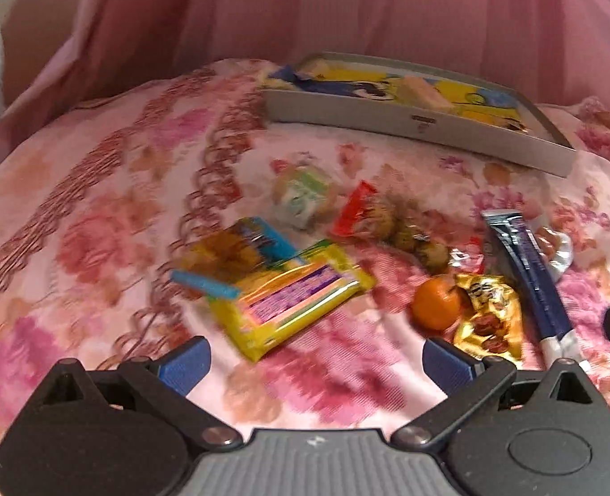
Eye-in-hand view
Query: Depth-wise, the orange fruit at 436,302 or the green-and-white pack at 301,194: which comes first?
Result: The orange fruit
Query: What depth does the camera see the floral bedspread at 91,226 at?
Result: 25.5 cm
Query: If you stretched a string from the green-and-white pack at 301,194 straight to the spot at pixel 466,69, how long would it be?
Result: 55.1 cm
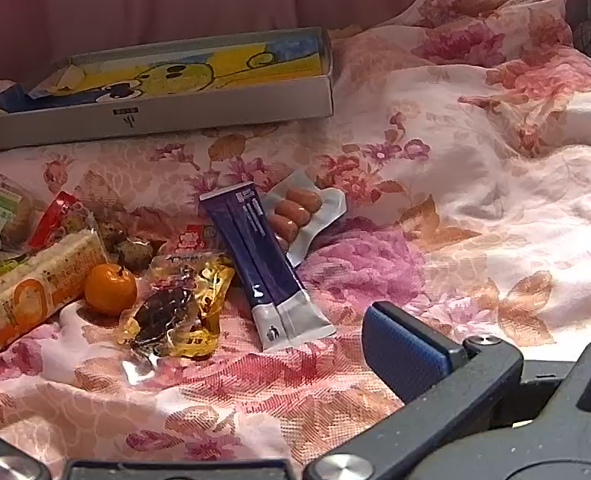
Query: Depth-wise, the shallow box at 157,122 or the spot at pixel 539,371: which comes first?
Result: The spot at pixel 539,371
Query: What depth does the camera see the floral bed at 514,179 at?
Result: 47.1 cm
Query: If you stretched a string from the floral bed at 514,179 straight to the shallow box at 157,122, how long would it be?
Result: 31.9 cm
